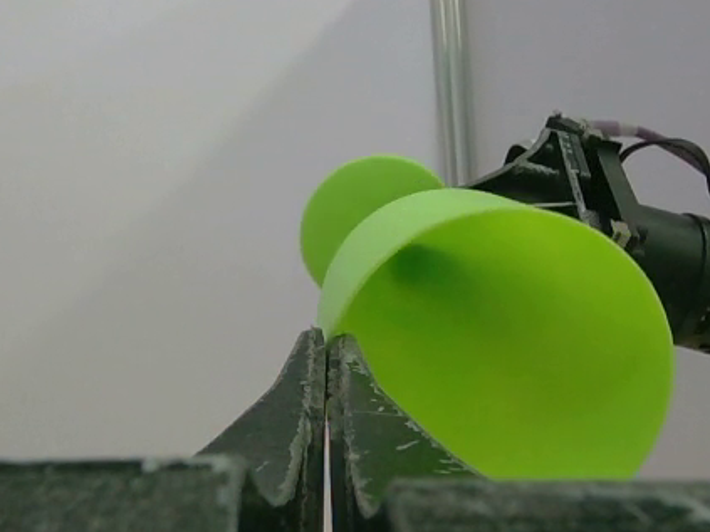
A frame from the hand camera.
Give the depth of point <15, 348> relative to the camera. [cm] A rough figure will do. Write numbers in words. fifty-six centimetres
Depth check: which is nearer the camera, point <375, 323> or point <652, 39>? point <375, 323>
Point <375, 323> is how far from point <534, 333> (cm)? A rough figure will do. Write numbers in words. five centimetres
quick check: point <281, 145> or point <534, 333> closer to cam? point <534, 333>
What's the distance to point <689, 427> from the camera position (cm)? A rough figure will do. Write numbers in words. seventy-one centimetres
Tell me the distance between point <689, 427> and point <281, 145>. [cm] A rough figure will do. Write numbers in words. fifty-four centimetres
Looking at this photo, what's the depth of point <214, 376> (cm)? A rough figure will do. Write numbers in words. sixty-eight centimetres
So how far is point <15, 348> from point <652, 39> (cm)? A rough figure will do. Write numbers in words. seventy-one centimetres
